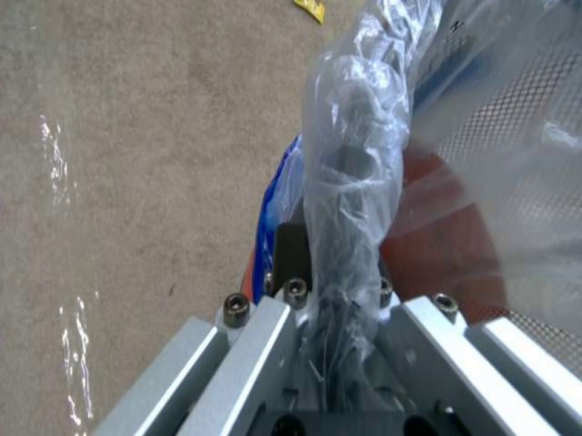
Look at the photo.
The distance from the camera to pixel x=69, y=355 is thirty-five centimetres.
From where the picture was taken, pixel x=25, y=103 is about forty-one centimetres away.
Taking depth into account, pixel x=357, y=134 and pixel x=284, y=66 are fifty-seven centimetres apart.
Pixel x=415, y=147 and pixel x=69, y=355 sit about forty-one centimetres from each other.
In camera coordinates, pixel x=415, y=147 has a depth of twenty centimetres.
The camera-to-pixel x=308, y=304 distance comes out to ten centimetres.
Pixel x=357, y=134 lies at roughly ten centimetres from the camera.
